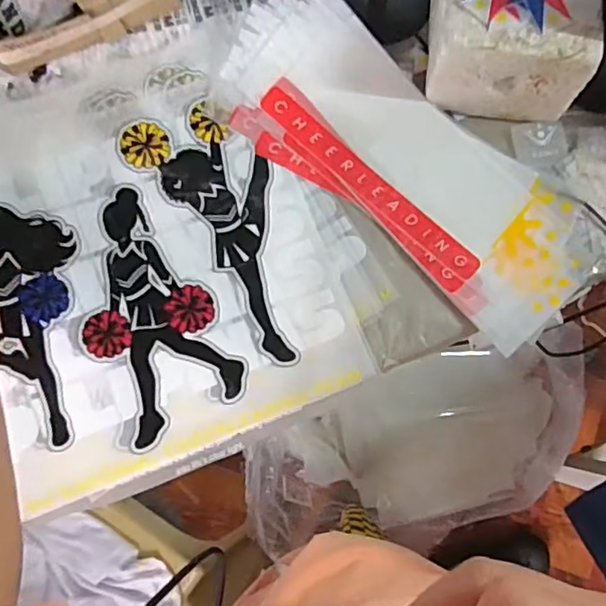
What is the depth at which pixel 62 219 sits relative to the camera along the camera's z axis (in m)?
0.61

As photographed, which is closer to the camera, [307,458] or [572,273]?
[572,273]

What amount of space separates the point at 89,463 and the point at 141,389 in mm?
79

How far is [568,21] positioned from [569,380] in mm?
646

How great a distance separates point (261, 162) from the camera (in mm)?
619

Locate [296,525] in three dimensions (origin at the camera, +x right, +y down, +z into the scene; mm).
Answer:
(-8, 368, 975)

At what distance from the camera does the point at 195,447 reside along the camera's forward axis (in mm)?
564

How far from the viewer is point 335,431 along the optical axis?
1025 mm

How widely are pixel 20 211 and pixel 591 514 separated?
0.58m

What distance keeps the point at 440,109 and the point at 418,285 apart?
188 mm

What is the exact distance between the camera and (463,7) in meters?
0.51

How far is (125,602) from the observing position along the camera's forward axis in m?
0.86

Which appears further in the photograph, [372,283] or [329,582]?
[372,283]

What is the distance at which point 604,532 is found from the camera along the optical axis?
43.6 cm

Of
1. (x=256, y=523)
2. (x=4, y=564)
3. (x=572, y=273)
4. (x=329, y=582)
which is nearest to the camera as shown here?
(x=4, y=564)

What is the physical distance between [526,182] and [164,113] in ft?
1.24

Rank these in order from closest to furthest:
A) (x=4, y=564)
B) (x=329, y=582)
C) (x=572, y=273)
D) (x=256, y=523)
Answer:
1. (x=4, y=564)
2. (x=329, y=582)
3. (x=572, y=273)
4. (x=256, y=523)

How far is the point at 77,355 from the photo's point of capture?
586 mm

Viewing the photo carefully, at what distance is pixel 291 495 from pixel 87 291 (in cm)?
53.5

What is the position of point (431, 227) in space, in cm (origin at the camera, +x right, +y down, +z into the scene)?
(13.3, -7.7, 59.5)

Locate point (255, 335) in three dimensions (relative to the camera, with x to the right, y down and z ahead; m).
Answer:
(-0.044, 0.032, 0.583)

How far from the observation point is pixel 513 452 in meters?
1.02

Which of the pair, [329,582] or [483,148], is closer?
[329,582]
